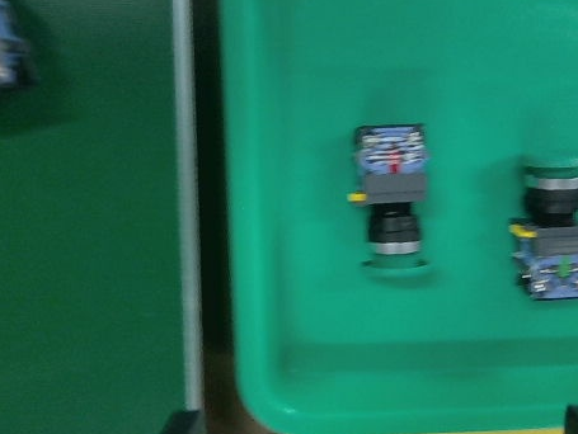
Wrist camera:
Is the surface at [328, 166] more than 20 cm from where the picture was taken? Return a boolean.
true
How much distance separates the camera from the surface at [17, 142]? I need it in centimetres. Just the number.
24.7
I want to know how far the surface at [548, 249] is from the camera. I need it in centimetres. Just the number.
29.4
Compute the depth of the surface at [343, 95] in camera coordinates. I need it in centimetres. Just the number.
31.1
